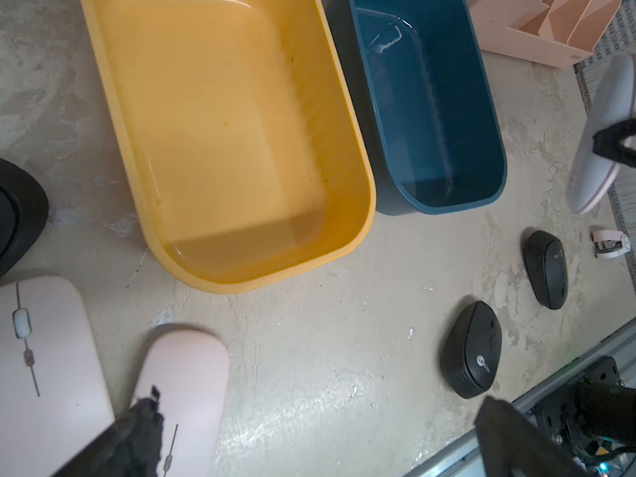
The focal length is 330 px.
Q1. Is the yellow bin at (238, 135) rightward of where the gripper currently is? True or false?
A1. False.

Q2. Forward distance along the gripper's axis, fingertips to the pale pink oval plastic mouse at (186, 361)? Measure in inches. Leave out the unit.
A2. 3.9

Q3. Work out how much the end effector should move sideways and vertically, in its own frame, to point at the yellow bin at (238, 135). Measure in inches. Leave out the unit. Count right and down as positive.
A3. -2.9, -1.1

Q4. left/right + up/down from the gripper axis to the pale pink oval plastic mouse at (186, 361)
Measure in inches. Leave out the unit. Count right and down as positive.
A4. -3.8, 3.4

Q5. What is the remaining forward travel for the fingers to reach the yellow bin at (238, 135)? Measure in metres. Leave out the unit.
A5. 0.217

